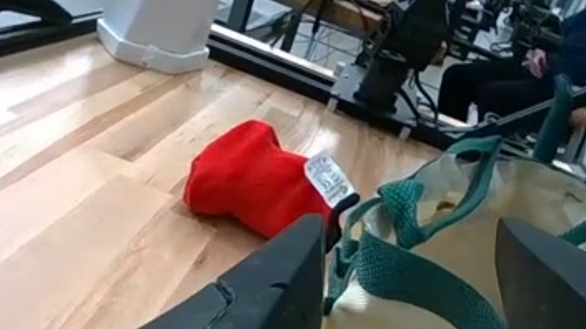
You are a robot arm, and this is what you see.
Is pixel (x=80, y=251) more than 50 centimeters from where the picture was taken? Answer yes or no.
no
Tell me how far into the scene pixel (x=288, y=211) sits, measured from the camera.
39.2 centimeters
Pixel (x=24, y=54) is how far from the camera?
58.7 centimeters
Which of pixel (x=39, y=281) or pixel (x=252, y=98) is the shorter distance from the camera?
pixel (x=39, y=281)
how far pixel (x=252, y=98) from pixel (x=39, y=281)
40.3 centimeters
Which of pixel (x=195, y=203) or pixel (x=120, y=113) is the shorter distance from the camera?
pixel (x=195, y=203)
